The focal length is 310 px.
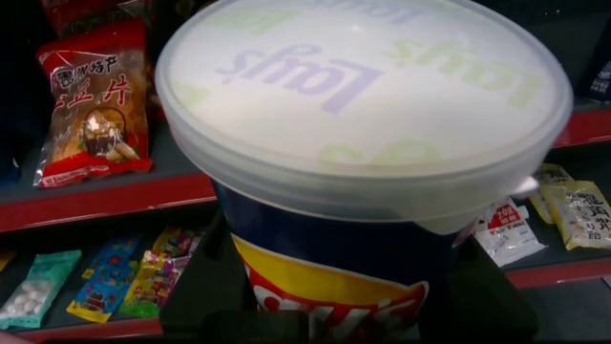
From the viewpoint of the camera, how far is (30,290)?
0.827 meters

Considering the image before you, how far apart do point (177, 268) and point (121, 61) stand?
1.639ft

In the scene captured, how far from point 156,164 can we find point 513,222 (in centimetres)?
74.9

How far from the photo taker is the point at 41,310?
2.603 feet

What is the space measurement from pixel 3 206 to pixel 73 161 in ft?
0.396

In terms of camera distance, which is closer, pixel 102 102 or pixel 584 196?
pixel 102 102

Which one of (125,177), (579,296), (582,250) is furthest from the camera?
(579,296)

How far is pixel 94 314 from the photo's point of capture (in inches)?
29.71

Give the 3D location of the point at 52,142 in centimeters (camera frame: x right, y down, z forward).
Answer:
(-39.0, -5.5, 47.0)

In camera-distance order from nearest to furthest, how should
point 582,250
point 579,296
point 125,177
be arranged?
point 125,177
point 582,250
point 579,296

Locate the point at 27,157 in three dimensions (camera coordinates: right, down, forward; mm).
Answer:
(-505, -38, 552)

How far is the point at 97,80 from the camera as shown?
0.469 m

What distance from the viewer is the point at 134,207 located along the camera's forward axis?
43.4 cm

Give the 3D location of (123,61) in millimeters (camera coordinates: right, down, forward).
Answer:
(-288, -182, 480)

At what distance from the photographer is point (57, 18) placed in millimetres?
537

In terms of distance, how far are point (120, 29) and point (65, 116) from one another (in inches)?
6.53

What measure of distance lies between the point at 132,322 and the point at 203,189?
20.26 inches

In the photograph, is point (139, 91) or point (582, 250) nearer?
point (139, 91)

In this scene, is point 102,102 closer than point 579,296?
Yes

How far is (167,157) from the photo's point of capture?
45.3 centimetres

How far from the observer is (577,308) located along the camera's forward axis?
97.7 centimetres

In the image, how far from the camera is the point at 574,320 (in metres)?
0.956
